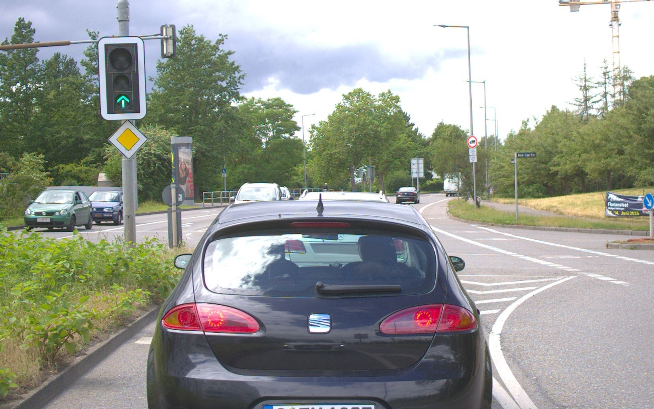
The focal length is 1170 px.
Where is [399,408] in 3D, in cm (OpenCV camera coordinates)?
(33, 91, 514)

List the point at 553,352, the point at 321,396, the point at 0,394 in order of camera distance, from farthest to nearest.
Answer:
the point at 553,352 > the point at 0,394 > the point at 321,396

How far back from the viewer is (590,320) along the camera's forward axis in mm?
13916

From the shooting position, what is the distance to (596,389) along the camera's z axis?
9.03 meters

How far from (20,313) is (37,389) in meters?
3.03

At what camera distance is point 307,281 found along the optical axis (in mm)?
5947

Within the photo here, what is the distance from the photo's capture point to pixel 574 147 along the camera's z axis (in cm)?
7888

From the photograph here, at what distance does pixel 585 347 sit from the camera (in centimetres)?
1144

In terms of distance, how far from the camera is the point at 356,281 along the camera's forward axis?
6.64 metres

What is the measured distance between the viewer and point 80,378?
8.92m

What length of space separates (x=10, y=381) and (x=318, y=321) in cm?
287

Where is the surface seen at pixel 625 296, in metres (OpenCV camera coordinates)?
(4.28, 1.36, 16.62)

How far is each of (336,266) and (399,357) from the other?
547 mm

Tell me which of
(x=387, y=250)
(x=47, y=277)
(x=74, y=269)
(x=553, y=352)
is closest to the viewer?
(x=387, y=250)

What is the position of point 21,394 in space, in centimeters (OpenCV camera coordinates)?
(-201, 127, 772)

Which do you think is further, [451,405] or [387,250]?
[387,250]

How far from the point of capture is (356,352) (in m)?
5.21

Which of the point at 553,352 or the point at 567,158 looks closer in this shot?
the point at 553,352

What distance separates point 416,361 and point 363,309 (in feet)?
1.09

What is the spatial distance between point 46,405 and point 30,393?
0.48 feet

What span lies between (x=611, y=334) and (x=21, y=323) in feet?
21.3

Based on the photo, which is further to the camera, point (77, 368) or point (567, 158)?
point (567, 158)

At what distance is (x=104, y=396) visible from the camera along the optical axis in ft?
28.2
